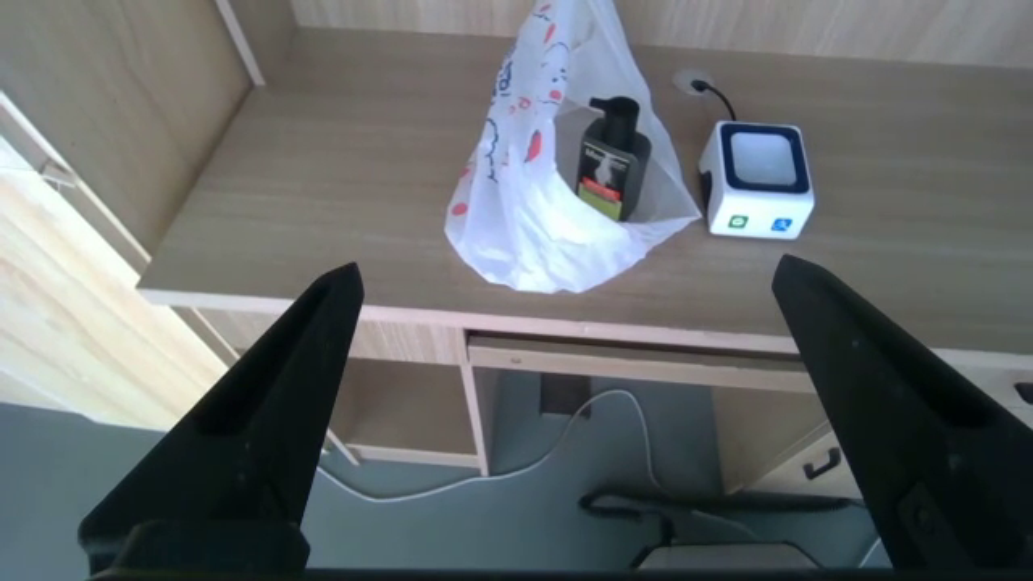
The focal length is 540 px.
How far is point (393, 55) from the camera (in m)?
0.753
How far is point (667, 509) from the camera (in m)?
1.096
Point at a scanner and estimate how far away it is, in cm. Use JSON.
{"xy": [759, 178], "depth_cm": 54.6}
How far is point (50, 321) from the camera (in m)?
0.721
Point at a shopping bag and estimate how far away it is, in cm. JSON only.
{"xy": [533, 194], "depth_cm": 45.1}
